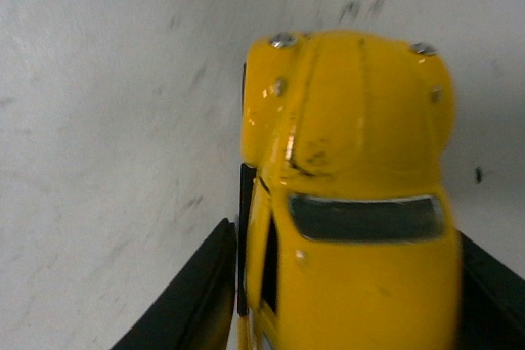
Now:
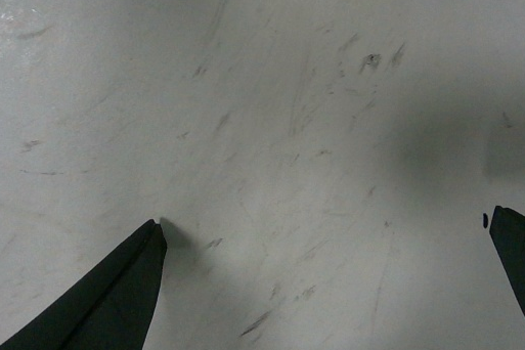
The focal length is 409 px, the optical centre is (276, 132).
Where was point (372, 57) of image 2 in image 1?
[351, 5]
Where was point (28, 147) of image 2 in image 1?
[2, 105]
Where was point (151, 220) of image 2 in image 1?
on the gripper
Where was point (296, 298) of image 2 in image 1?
hidden
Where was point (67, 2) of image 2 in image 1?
out of view
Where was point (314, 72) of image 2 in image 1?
[292, 21]
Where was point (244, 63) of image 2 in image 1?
[218, 14]
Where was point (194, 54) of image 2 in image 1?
[167, 5]
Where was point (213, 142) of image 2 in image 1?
[190, 96]
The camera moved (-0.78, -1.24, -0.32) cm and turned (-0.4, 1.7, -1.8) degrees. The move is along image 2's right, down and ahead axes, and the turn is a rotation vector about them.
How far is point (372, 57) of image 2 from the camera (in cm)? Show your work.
Match in image 1: (351, 5)
Lens distortion: small
With the camera's turn undone = (351, 5) rotated by (0.4, -1.7, 1.8) degrees = (343, 5)
Disparity in y = 5 − 57 = -52 px
Pixels from centre = 5 − 132 = -127 px
Depth = (focal length × move down − pixels from centre × move ahead) ÷ disparity = (409 × (-1.24) − (-127) × (-0.32)) ÷ (-52) = (-507.16 − 40.64) ÷ (-52) = -547.8 ÷ (-52) = 10.5 cm
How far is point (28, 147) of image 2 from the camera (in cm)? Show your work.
Match in image 1: (2, 105)
Lens distortion: small
With the camera's turn undone = (2, 105) rotated by (0.4, -1.7, 1.8) degrees = (-15, 93)
Disparity in y = 93 − 147 = -54 px
Pixels from centre = 93 − 132 = -39 px
Depth = (focal length × move down − pixels from centre × move ahead) ÷ disparity = (409 × (-1.24) − (-39) × (-0.32)) ÷ (-54) = (-507.16 − 12.48) ÷ (-54) = -519.64 ÷ (-54) = 9.6 cm
